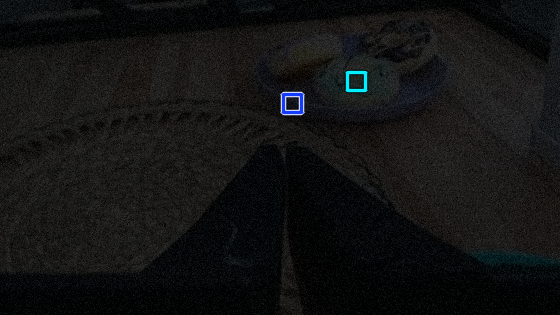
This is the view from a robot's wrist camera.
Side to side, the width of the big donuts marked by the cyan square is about 8 centimetres.
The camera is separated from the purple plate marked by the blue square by 46 centimetres.
